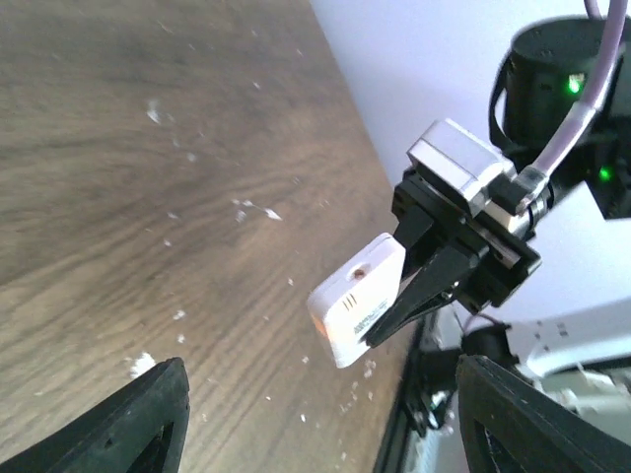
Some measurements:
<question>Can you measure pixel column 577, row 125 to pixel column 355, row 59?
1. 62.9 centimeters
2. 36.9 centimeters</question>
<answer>1</answer>
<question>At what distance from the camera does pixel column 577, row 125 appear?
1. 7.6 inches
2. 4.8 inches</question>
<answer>1</answer>
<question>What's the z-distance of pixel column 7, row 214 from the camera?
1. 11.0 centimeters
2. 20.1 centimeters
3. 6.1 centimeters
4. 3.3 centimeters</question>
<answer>2</answer>
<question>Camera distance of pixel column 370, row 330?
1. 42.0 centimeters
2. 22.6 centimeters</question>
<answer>2</answer>
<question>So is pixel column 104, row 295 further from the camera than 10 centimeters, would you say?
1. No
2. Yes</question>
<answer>2</answer>
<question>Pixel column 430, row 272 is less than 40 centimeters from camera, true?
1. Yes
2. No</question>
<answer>1</answer>
